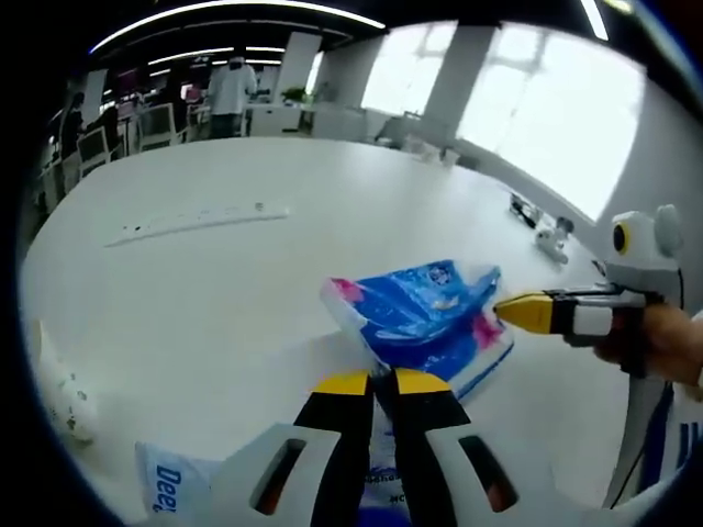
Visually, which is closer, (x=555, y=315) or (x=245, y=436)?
(x=245, y=436)

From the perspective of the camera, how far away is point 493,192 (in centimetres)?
92.3

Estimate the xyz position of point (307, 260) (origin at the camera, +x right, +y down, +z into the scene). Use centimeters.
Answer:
(-7.3, -1.0, 24.9)

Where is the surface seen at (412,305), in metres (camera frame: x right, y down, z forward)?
(0.024, 0.023, 0.144)

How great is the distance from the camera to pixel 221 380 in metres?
0.13

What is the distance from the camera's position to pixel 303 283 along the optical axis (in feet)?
0.73

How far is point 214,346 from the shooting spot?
5.63 inches

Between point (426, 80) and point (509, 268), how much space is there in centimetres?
325.7

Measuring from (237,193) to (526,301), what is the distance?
1.340ft

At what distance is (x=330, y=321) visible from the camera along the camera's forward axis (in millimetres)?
198

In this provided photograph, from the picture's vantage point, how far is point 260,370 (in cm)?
14.4

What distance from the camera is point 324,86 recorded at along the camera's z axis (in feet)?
14.41

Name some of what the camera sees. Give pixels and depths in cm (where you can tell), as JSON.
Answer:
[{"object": "paper cup", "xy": [62, 395]}, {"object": "white table", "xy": [220, 298], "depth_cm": 17.7}, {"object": "long white power strip", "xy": [198, 220], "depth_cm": 24.7}]

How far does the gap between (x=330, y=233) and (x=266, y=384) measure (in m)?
0.21

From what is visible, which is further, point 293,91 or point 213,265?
point 293,91

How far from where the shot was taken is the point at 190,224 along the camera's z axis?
0.23m

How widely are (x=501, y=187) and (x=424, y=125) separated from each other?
124.2 centimetres
